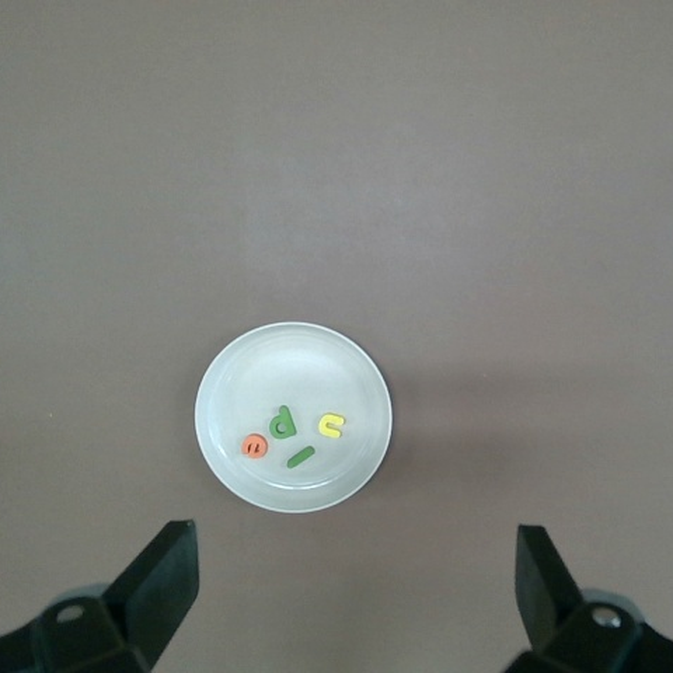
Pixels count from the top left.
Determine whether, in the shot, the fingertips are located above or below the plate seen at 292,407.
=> In the shot, the fingertips are below the plate seen at 292,407.
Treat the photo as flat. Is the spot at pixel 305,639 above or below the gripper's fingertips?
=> The spot at pixel 305,639 appears below the gripper's fingertips in the photo.
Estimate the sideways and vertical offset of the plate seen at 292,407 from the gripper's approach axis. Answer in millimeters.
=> The in-plane displacement from the gripper axis to the plate seen at 292,407 amounts to 95 mm left and 59 mm down.
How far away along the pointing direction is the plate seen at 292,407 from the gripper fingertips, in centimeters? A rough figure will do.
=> The forward offset of the plate seen at 292,407 from the gripper's fingertips along the approach axis is 40 cm.
